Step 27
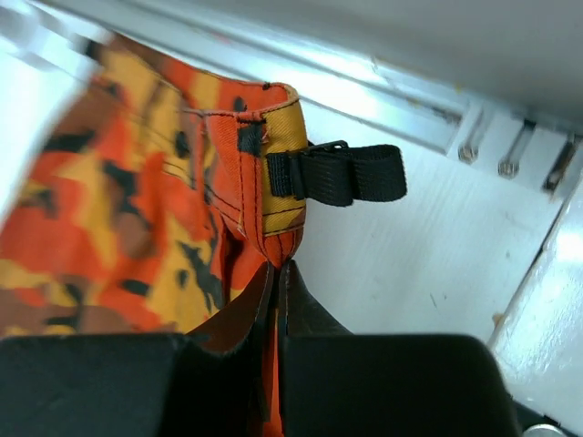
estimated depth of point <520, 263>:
24.4 cm
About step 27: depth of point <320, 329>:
7.8 cm
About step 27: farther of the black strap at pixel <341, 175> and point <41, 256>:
point <41, 256>
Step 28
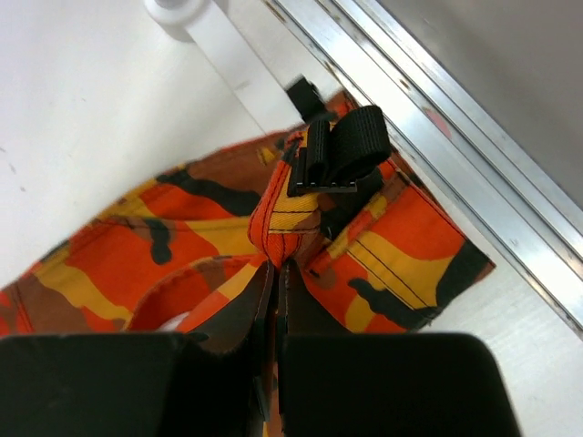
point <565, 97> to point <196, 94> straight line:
25.2 cm
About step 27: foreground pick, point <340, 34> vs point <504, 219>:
point <504, 219>
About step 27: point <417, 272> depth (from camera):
26.4 cm
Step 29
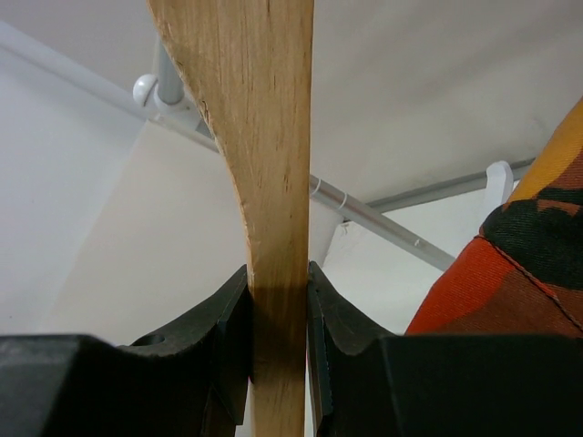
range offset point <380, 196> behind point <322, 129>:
16.5 cm
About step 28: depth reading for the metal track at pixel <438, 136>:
24.9 cm
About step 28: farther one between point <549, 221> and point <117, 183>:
point <117, 183>
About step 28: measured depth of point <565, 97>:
22.0 cm
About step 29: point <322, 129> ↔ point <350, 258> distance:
32.8 cm
